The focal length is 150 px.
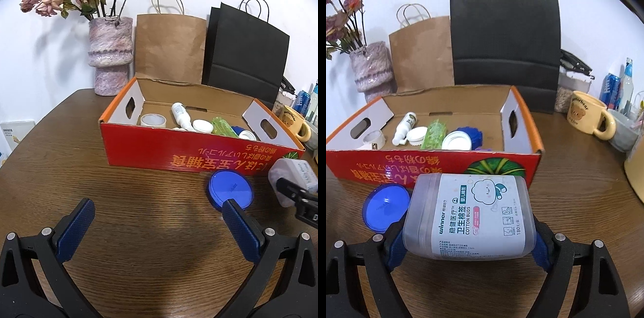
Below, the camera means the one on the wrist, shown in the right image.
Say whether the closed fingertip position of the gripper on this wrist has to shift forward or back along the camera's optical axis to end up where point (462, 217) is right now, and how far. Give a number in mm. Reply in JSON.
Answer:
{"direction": "back", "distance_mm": 44}

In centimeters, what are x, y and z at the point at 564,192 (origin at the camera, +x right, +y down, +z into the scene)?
(10.5, 4.1, 17.4)

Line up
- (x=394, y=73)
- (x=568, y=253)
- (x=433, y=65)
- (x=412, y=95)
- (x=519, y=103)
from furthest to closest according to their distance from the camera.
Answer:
(x=394, y=73) → (x=433, y=65) → (x=412, y=95) → (x=519, y=103) → (x=568, y=253)

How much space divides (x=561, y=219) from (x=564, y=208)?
0.058 ft

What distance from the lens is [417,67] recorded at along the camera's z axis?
33.0cm

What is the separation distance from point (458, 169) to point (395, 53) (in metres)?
0.447

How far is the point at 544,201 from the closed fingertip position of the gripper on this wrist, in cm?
9.2

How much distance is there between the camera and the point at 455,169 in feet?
0.434

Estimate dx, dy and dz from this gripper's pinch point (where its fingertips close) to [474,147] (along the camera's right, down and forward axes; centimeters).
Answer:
(-0.3, -6.1, 9.9)

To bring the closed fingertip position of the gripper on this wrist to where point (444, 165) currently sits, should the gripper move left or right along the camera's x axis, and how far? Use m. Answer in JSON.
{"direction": "left", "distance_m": 0.023}

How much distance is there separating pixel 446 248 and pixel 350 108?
30.49 inches

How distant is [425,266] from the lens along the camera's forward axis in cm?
10.4

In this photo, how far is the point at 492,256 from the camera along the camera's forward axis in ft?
0.243

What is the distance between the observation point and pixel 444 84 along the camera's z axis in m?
0.358

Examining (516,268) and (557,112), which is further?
(557,112)

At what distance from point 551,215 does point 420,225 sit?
13.7cm

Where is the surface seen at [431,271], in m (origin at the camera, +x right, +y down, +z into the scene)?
(-0.046, 0.102, 0.102)

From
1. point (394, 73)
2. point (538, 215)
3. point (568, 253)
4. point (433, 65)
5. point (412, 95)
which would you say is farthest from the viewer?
point (394, 73)

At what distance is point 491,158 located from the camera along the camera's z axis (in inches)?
4.80

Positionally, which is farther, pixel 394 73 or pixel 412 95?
pixel 394 73

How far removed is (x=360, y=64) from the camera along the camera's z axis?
0.815 feet

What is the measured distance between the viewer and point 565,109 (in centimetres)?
35.5

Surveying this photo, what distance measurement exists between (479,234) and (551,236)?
4.5 cm

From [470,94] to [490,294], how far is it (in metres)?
0.332

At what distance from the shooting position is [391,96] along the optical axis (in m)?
0.297

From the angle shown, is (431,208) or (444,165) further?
(444,165)

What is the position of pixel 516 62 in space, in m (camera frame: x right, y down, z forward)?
(0.076, -0.218, 0.287)
